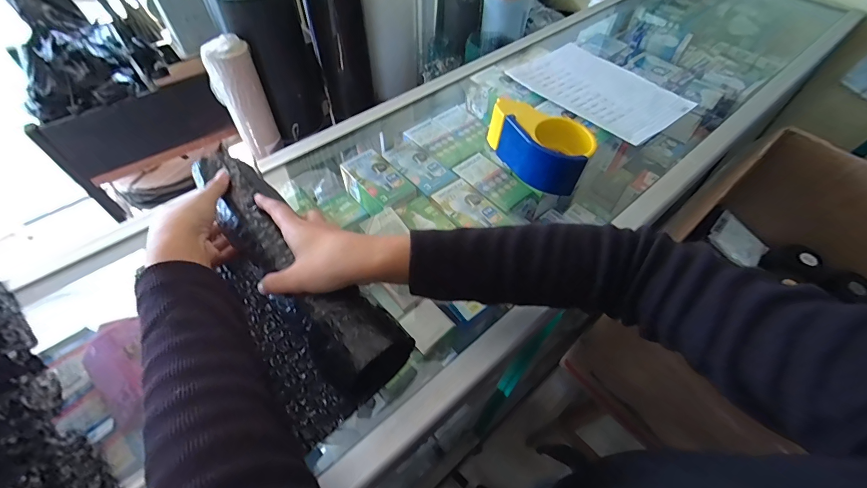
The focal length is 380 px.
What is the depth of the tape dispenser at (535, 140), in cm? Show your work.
Edge pixels: (491, 115), (595, 151)
Physical span ≈ 13.9 cm
Span in pixels = √((595 − 491)² + (151 − 115)²) = 110 px
Distance = focal length × physical span ÷ span in pixels = 380 × 13.9 ÷ 110 = 48.0 cm
